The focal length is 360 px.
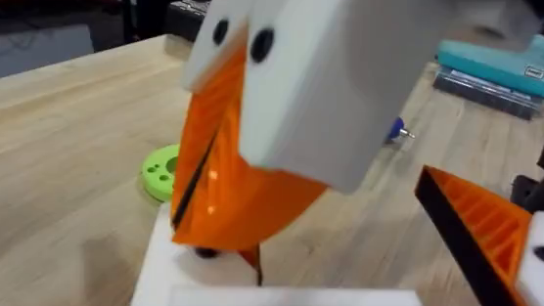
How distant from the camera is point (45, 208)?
346mm

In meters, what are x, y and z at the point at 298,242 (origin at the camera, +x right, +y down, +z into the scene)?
(0.027, 0.092, 0.365)

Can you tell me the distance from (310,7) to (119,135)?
42.7cm

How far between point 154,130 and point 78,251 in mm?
207

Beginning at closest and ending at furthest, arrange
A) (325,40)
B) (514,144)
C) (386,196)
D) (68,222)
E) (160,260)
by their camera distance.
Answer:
(325,40)
(160,260)
(68,222)
(386,196)
(514,144)

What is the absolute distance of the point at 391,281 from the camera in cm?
34.7

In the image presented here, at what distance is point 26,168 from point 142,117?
0.162 metres

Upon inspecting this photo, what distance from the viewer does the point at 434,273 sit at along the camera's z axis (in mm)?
364

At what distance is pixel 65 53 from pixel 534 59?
1.538m

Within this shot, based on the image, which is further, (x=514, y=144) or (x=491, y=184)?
(x=514, y=144)

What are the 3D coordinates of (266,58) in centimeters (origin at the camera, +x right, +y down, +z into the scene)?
(-0.2, -2.7, 10.1)

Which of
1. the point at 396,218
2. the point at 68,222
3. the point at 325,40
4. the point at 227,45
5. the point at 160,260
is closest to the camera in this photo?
the point at 325,40

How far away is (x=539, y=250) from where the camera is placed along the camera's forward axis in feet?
0.312

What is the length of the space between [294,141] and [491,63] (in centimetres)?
77.2

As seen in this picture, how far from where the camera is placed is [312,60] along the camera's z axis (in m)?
0.087

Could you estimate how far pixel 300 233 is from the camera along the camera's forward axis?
0.376 m

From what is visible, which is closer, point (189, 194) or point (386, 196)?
point (189, 194)

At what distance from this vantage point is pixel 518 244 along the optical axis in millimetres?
97

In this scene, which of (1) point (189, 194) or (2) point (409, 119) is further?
(2) point (409, 119)

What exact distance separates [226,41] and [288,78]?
0.197 feet

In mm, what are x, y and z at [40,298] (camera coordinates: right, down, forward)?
(-185, 117, 274)

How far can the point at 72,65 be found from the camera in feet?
1.949

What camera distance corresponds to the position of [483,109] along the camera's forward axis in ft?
2.331
